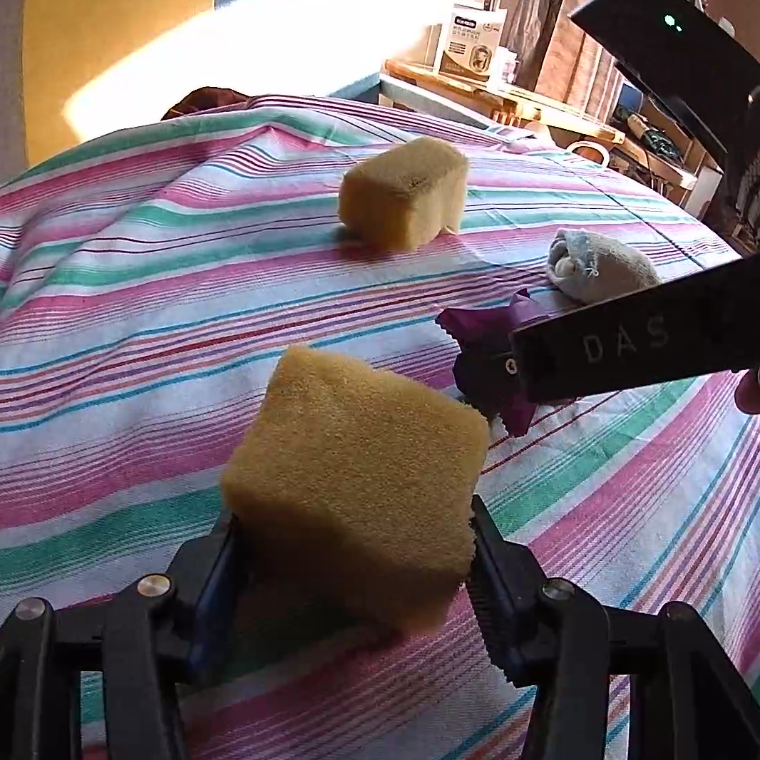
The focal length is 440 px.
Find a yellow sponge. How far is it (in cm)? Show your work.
Pixel: (351, 478)
Endpoints: (246, 434), (472, 536)
Size in pixels = √((472 − 246)² + (536 − 434)²) = 248 px
Physical size ≈ 5.7 cm
Depth = focal length × physical size / size in pixels = 440 × 5.7 / 248 = 10.1 cm
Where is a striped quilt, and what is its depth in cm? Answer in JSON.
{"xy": [93, 321], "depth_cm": 16.7}
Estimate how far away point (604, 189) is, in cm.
46.4
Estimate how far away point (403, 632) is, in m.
0.102
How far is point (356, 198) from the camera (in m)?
0.230
